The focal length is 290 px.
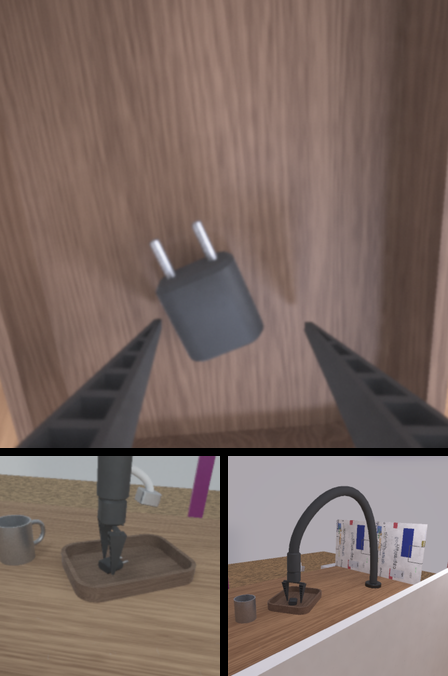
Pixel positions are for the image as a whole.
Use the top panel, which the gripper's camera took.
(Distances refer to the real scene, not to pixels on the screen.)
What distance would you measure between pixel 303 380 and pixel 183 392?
0.061 meters

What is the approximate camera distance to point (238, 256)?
132 millimetres

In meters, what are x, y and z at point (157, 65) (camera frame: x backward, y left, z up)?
(-0.115, 0.027, 0.062)

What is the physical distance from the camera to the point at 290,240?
0.132 metres

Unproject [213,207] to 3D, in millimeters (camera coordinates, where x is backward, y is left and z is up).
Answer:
(-127, 5, 7)

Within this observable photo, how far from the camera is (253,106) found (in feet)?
0.393

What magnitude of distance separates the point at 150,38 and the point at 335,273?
0.126 metres

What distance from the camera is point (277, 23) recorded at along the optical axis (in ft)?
0.375

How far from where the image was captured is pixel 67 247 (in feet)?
0.420

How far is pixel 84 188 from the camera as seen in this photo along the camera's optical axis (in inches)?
4.85

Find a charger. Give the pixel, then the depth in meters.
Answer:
(207, 301), 0.114 meters

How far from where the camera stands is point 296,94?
0.120 m

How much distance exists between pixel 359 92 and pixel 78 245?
13.5cm

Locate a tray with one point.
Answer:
(230, 138)

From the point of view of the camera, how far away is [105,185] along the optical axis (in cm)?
12.3
